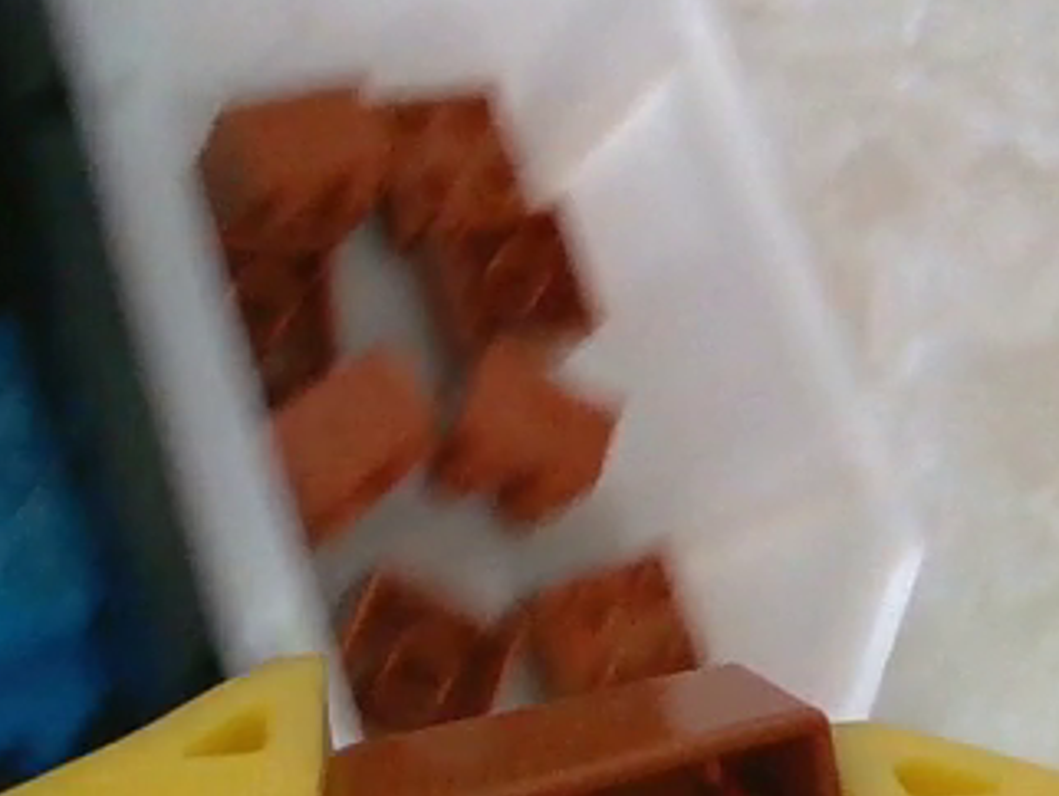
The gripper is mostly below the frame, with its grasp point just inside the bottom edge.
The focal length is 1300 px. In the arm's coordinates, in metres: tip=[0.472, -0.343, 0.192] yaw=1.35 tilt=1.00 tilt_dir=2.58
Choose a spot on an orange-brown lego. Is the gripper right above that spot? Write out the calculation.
Orange-brown lego: at (360, 429)
Going straight down, the gripper lands at: (607, 766)
Gap right in the image ≈ 0.017 m, after correcting for the viewing angle (in raw pixels, the point is left of the landing spot)
Gap up in the image ≈ 0.074 m
Image right, in the arm's axes = (cos(yaw), sin(yaw)) = (cos(1.35), sin(1.35)) = (0.219, 0.976)
Image up, in the arm's axes = (-sin(yaw), cos(yaw)) = (-0.976, 0.219)
Move = gap right × image right + gap up × image up = 0.017 × (0.219, 0.976) + 0.074 × (-0.976, 0.219) = (-0.069, 0.033) m
Goal = tip + move = (0.472, -0.343) + (-0.069, 0.033) = (0.403, -0.310) m
Distance to move = √((-0.069)² + 0.033²) = 0.076 m
Lined up (within 0.02 m)? 0.076 ≥ 0.02, so no
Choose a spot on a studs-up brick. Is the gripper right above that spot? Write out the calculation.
Studs-up brick: at (527, 445)
Going straight down, the gripper lands at: (607, 766)
Gap right in the image ≈ 0.052 m, after correcting for the viewing angle (in raw pixels, the point is left of the landing spot)
Gap up in the image ≈ 0.076 m
Image right, in the arm's axes = (cos(yaw), sin(yaw)) = (cos(1.35), sin(1.35)) = (0.219, 0.976)
Image up, in the arm's axes = (-sin(yaw), cos(yaw)) = (-0.976, 0.219)
Move = gap right × image right + gap up × image up = 0.052 × (0.219, 0.976) + 0.076 × (-0.976, 0.219) = (-0.063, 0.067) m
Goal = tip + move = (0.472, -0.343) + (-0.063, 0.067) = (0.409, -0.276) m
Distance to move = √((-0.063)² + 0.067²) = 0.092 m
Lined up (within 0.02 m)? 0.092 ≥ 0.02, so no
